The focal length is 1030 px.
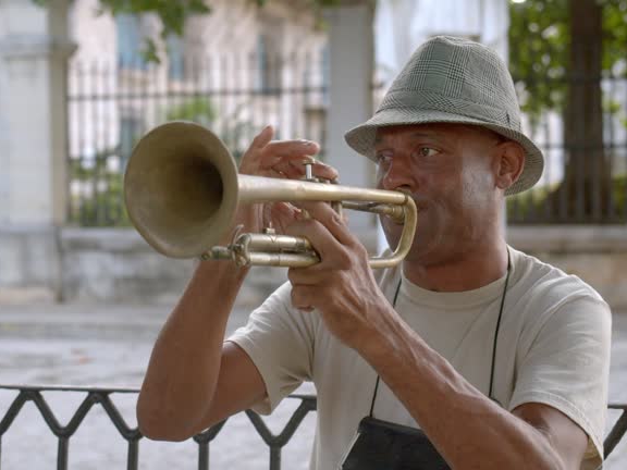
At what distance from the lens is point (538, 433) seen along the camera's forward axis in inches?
71.7

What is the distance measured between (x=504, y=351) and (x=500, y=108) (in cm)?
52

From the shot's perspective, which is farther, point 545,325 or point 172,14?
point 172,14

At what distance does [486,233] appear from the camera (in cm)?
224

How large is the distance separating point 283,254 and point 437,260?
56cm

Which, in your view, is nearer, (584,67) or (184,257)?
(184,257)

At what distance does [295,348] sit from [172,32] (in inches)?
352

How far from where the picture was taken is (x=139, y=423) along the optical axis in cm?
227

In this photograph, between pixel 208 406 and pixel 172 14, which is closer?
pixel 208 406

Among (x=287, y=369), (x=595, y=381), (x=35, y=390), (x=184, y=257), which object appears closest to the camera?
(x=184, y=257)

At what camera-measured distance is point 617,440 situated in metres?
2.58

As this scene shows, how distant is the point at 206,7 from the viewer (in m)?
9.97

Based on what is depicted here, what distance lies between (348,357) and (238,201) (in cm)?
74

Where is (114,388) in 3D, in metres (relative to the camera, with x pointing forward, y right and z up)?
(2.76, -0.53, -0.41)

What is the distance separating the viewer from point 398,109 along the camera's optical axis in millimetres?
2205

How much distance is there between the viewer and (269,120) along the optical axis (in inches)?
668

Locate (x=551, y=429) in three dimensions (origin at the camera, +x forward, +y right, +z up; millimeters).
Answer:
(1882, 432, -353)

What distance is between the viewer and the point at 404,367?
5.95 ft

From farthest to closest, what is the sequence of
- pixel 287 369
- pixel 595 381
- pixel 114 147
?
1. pixel 114 147
2. pixel 287 369
3. pixel 595 381

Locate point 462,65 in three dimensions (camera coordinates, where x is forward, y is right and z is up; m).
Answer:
(2.20, 0.32, 0.36)

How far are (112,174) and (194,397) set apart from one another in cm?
1069

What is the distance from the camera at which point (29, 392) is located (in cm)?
281

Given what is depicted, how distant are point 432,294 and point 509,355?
0.23m
